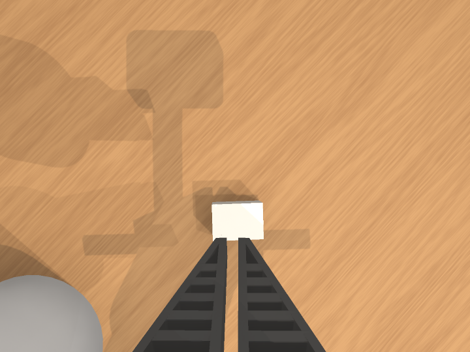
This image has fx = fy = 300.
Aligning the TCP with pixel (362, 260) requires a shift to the right.
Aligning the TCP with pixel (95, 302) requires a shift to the left.
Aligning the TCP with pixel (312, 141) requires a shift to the right.
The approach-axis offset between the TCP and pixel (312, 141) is 9 cm.
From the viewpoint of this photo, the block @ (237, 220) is 18 cm away.
